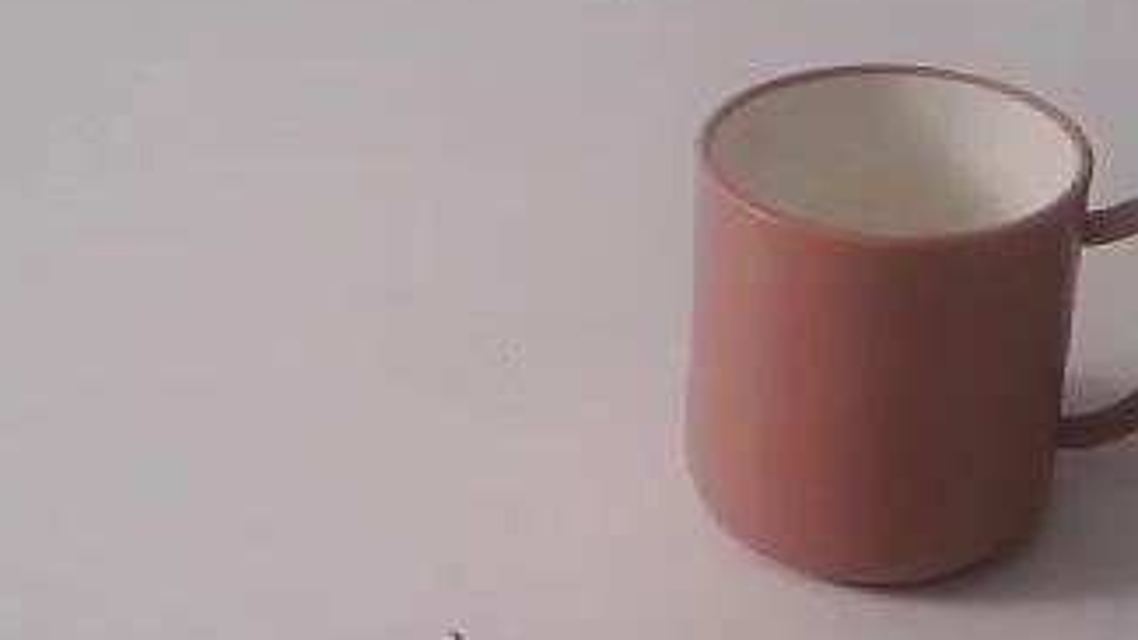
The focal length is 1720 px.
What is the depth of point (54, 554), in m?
0.390
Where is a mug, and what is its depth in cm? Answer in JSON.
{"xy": [859, 396], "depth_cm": 34.6}
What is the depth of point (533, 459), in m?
0.419
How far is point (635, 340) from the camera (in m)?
0.463
